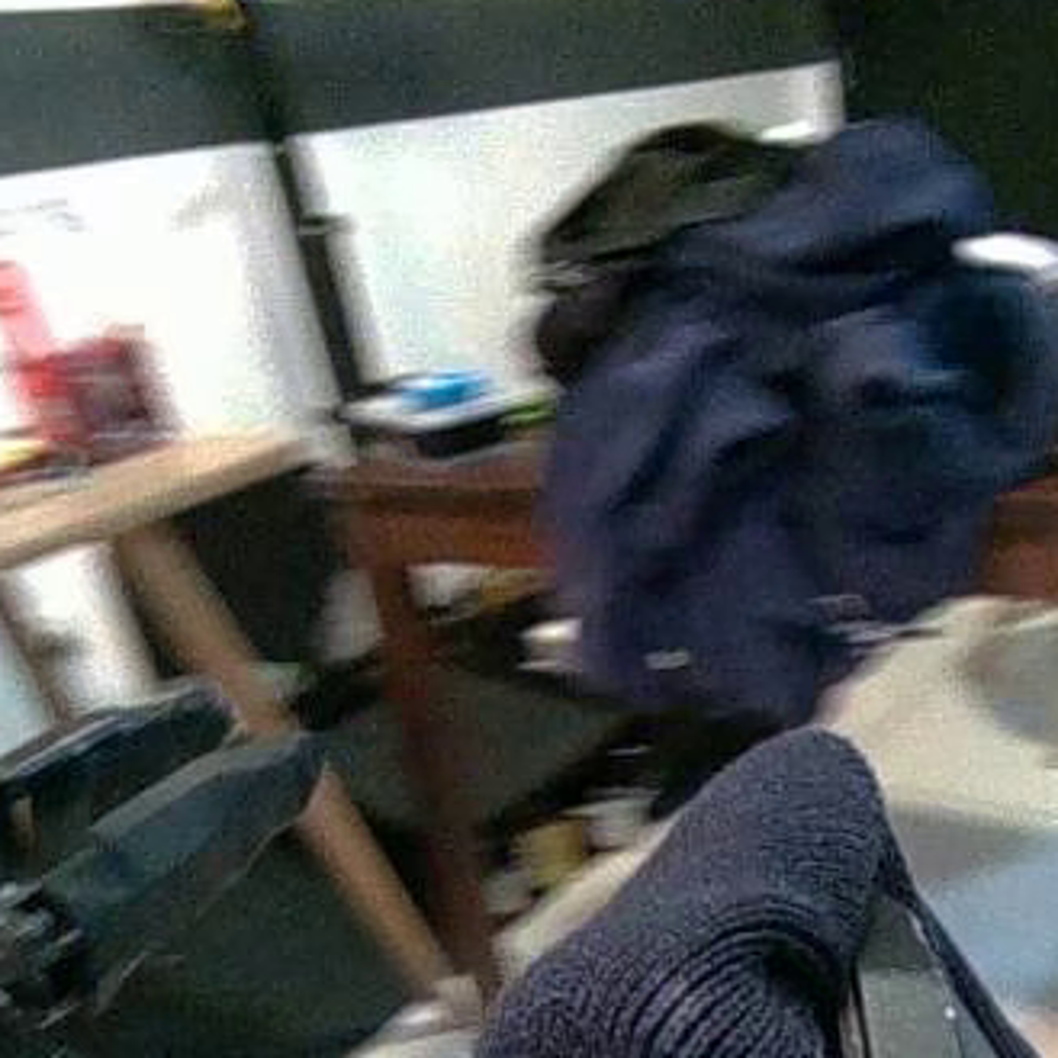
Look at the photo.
need width of the garment at pixel <815, 397>
Tell me briefly.
Somewhere near 285 mm.
Say the depth of the dark cloth at pixel <702, 988>. Tell me briefly.
74 mm.
what's the real distance the dark cloth at pixel <702, 988> to the garment at pixel <815, 397>
Tell me briefly.
Close to 619 mm.
Please report the distance between the lens and the garment at pixel <815, 397>. Tell me briefly.
I'd estimate 661 mm.
